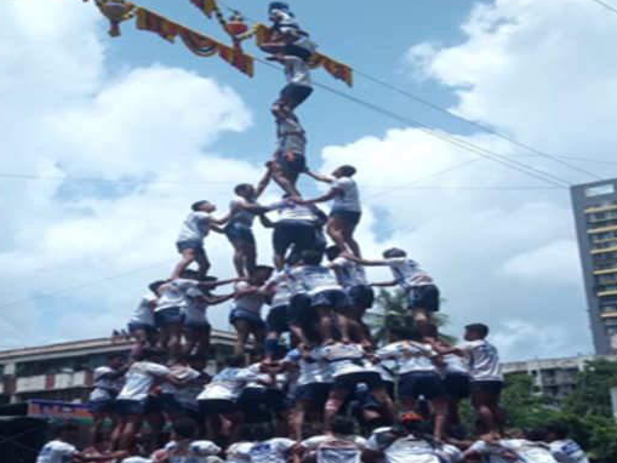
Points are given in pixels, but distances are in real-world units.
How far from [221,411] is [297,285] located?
212 cm

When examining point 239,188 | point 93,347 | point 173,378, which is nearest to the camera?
point 173,378

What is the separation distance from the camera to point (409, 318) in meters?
22.5

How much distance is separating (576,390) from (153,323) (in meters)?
42.3

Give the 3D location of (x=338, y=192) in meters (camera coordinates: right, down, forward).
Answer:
(0.49, -0.64, 11.91)

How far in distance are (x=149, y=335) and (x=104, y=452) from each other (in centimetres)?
241

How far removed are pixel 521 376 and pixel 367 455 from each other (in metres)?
37.3

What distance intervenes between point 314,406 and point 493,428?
2379 mm

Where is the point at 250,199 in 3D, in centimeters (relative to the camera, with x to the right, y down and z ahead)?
(-104, -57, 1291)

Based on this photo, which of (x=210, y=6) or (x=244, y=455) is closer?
(x=244, y=455)

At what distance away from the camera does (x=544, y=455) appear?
8.23 metres

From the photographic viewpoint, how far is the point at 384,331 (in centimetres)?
2179

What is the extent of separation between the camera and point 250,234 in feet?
43.4

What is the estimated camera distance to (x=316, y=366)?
9935mm

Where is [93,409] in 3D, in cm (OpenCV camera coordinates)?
(-356, 295, 1202)

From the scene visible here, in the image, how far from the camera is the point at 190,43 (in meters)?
16.3

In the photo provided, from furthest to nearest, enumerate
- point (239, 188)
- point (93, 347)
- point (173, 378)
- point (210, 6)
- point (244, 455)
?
1. point (93, 347)
2. point (210, 6)
3. point (239, 188)
4. point (173, 378)
5. point (244, 455)

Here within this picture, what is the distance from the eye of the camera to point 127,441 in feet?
35.3

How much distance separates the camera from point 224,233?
1323cm

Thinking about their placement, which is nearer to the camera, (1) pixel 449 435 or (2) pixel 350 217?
(1) pixel 449 435

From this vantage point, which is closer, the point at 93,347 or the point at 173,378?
the point at 173,378

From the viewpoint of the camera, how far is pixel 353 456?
8.55 m

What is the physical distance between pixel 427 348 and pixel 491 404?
126 cm
